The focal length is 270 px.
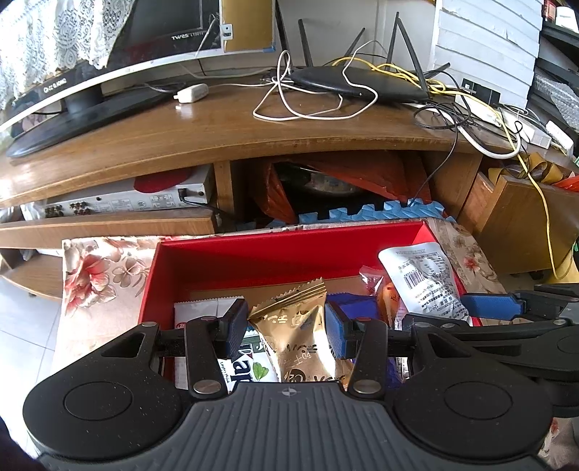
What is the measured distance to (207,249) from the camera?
254 millimetres

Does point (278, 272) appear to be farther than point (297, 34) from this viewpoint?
No

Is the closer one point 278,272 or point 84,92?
point 278,272

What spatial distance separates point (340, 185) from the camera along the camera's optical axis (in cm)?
43.0

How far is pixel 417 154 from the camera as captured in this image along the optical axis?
509 mm

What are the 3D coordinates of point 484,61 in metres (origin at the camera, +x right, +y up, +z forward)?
(0.520, 0.486, 0.446)

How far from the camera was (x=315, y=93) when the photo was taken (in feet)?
1.223

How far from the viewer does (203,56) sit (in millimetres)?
359

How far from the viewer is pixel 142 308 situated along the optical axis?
0.193 metres

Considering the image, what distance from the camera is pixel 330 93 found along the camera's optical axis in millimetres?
396

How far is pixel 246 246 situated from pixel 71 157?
1.013 feet

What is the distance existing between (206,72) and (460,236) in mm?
651

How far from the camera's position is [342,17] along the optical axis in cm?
46.1

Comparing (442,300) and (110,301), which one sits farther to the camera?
(110,301)

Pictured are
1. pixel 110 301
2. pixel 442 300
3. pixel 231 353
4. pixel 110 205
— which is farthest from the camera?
pixel 110 205

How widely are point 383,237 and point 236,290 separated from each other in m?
0.167

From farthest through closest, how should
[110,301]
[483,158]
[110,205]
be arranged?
1. [483,158]
2. [110,205]
3. [110,301]

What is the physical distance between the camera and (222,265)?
0.882 ft

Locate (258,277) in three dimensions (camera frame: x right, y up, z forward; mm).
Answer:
(-32, -35, 285)

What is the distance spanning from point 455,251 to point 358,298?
0.196 metres

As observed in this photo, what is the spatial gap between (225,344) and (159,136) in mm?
299

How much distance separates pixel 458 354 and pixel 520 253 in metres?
0.537

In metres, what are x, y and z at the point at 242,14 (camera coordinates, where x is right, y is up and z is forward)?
(-0.075, 0.371, 0.314)
